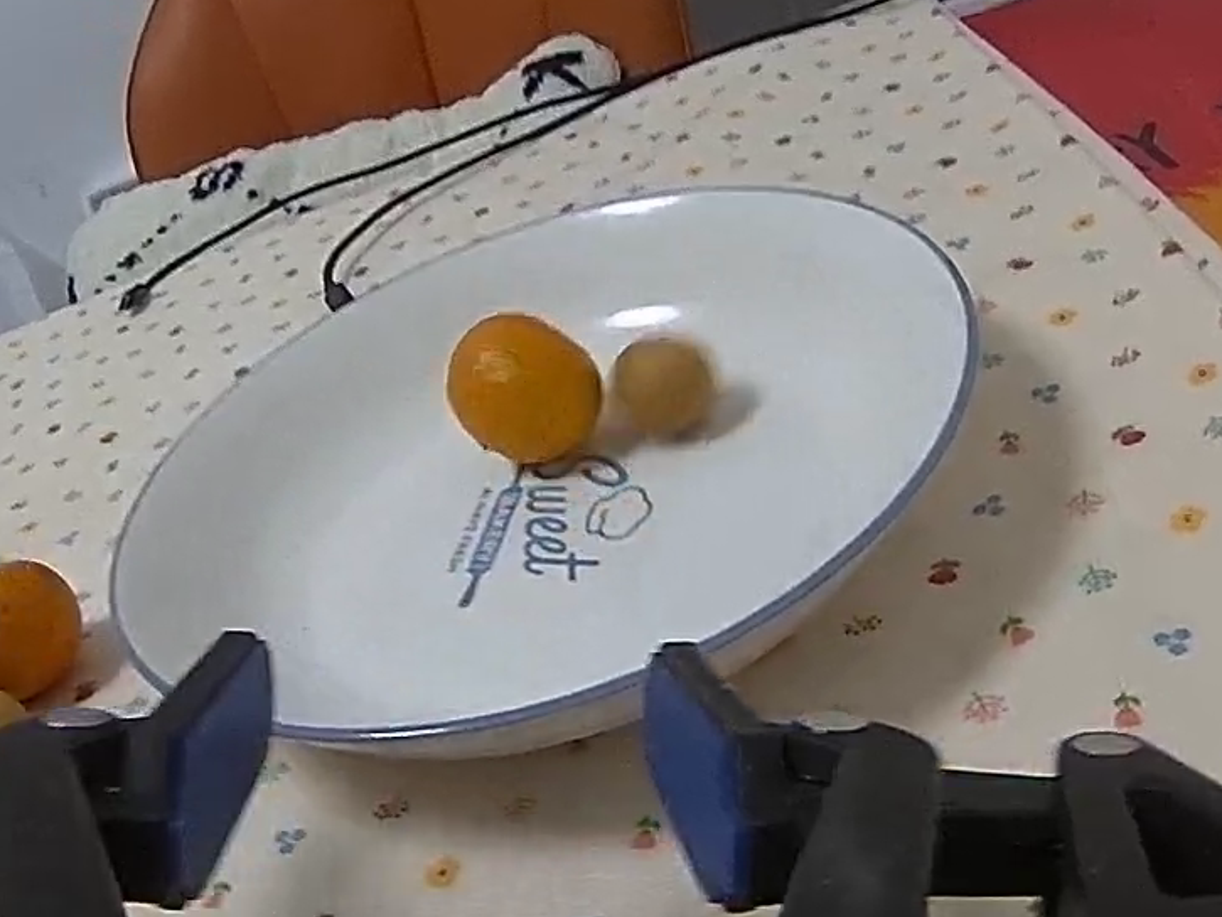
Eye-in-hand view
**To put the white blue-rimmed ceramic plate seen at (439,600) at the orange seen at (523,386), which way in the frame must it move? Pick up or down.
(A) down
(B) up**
B

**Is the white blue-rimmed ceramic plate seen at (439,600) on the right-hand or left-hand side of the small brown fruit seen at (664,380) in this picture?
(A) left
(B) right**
A

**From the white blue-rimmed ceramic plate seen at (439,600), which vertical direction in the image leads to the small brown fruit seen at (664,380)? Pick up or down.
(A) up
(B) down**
A

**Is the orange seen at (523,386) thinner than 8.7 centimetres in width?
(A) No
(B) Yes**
B

